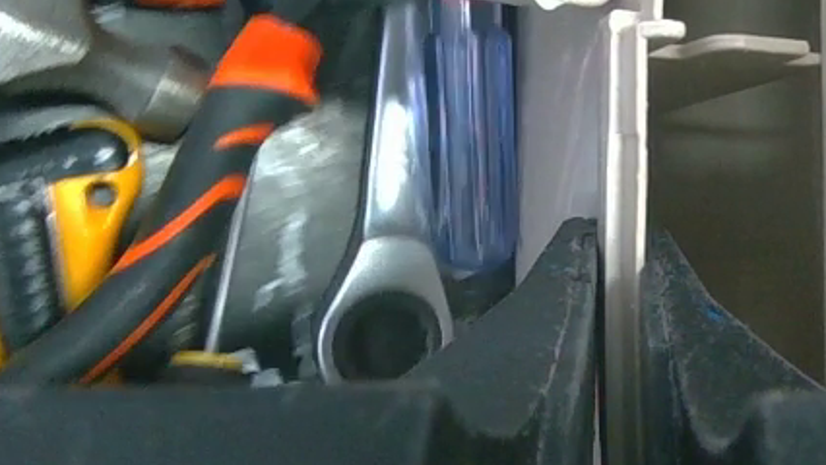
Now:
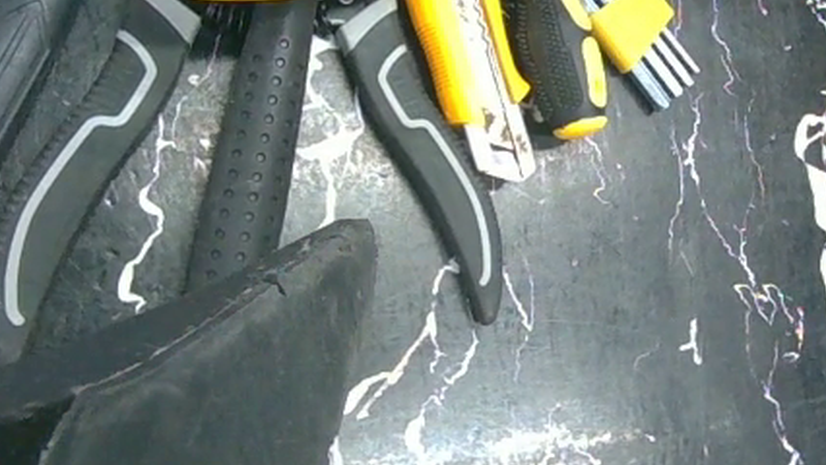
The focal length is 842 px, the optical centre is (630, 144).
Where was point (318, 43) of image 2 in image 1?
out of view
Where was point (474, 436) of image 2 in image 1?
out of view
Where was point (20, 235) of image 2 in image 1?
out of view
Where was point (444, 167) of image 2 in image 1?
out of view
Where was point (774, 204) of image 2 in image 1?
out of view
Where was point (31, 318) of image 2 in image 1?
out of view
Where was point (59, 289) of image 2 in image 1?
out of view
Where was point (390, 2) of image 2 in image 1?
out of view
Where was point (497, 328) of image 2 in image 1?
out of view
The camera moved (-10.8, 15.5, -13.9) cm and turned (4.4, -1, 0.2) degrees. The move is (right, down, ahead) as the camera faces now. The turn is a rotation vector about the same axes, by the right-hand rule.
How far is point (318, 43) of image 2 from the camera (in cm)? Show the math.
In image 1: out of view, so can't triangulate
Estimated depth ≈ 25.4 cm
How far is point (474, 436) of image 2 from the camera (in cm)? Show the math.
In image 1: out of view, so can't triangulate
Estimated depth ≈ 25.8 cm
